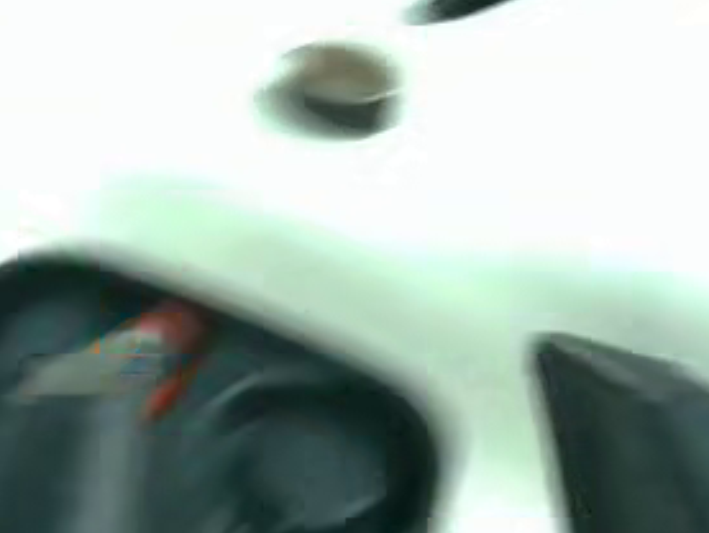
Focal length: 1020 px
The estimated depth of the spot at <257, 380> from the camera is 262 mm.
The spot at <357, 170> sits 380 mm from the camera.
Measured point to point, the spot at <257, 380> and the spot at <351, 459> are 32 mm apart.
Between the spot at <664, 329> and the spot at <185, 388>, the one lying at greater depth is the spot at <664, 329>.
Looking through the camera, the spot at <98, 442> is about 73 mm away.
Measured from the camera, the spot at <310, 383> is 265 mm away.
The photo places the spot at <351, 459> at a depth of 252 mm.
